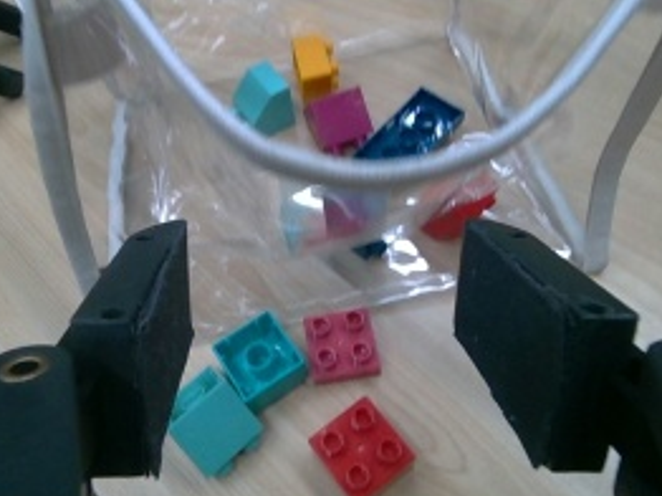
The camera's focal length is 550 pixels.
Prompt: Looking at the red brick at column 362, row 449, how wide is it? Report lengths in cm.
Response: approx. 3.0 centimeters

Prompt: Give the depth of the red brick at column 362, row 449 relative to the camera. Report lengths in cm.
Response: approx. 22.1 centimeters

